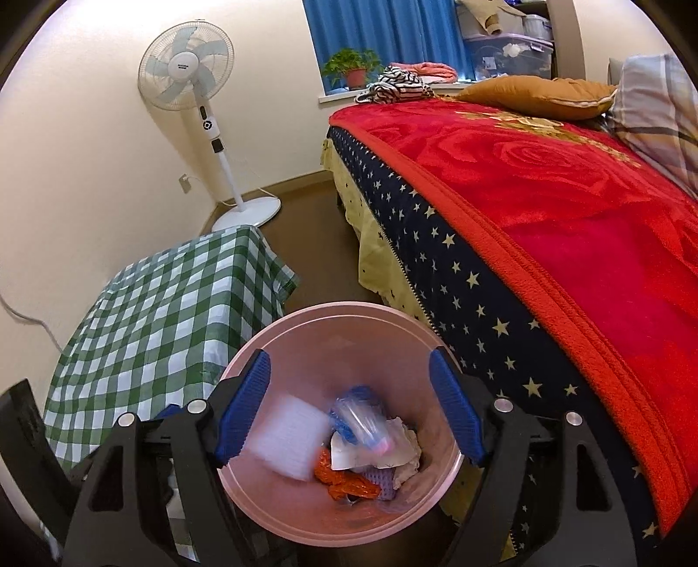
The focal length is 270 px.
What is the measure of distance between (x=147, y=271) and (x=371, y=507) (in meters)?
0.62

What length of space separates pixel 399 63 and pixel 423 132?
5.670 ft

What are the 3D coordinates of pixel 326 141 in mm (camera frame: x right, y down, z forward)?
(-83, -566, 934)

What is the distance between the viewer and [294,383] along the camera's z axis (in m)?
0.34

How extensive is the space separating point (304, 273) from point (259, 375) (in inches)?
33.82

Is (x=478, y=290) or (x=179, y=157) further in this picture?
(x=179, y=157)

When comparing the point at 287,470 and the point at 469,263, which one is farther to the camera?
the point at 287,470

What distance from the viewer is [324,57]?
1307mm

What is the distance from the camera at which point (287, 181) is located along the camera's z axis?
4.730 feet

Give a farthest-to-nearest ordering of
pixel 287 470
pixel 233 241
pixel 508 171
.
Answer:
1. pixel 233 241
2. pixel 287 470
3. pixel 508 171

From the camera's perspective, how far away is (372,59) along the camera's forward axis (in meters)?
1.26

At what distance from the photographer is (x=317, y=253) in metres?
1.02

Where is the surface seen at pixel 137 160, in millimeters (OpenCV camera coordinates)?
(-801, -479, 698)

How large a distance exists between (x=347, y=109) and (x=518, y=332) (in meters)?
0.91

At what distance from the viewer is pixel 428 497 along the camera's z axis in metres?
0.15

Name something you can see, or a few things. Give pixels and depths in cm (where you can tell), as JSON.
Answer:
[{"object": "red blanket", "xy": [567, 209], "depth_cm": 13.8}, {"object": "standing fan", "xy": [188, 73]}, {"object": "bin", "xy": [340, 311], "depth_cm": 30.5}]

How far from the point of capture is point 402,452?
13.05 inches

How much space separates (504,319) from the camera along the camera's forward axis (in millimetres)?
133
